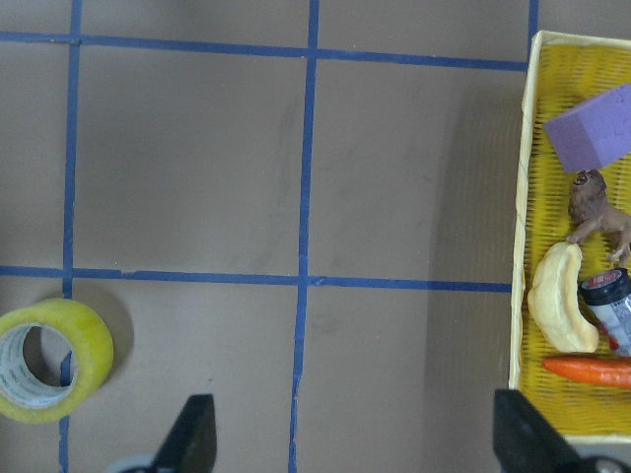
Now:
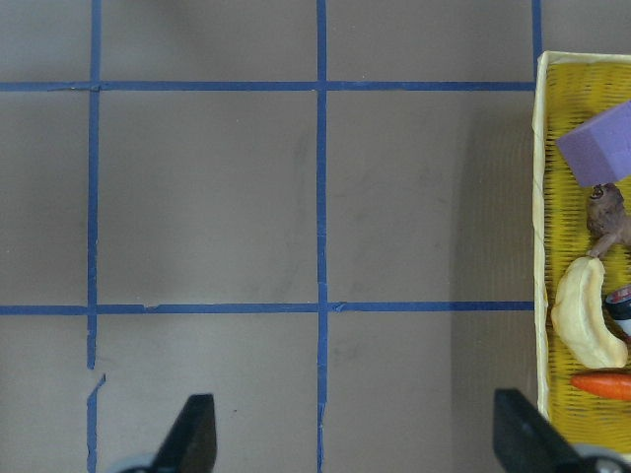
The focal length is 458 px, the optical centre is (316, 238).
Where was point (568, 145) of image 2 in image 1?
[556, 129]
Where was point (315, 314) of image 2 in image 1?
[295, 287]
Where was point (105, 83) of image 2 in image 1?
[85, 37]
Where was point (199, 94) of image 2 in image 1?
[184, 55]
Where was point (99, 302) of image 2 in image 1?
[75, 265]
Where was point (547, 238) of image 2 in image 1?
[529, 222]
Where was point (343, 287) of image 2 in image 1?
[324, 261]
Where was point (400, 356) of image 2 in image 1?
[377, 331]
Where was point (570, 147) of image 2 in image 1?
[558, 131]
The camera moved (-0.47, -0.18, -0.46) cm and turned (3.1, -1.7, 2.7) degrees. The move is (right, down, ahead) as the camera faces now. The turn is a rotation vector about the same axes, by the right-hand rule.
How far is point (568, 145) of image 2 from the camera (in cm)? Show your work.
In image 1: (556, 129)
Lens distortion: small
Without the rotation = (556, 129) rotated by (-3.1, 1.7, -2.7) degrees = (566, 142)
Disparity in y = 142 − 145 = -3 px, too small to triangulate
Depth by eye ≈ 46.8 cm
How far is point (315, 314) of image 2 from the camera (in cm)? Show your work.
In image 1: (295, 287)
Lens distortion: small
Without the rotation = (295, 287) rotated by (-3.1, 1.7, -2.7) degrees = (311, 313)
Disparity in x = 311 − 315 = -4 px, too small to triangulate
Depth by eye ≈ 48.8 cm
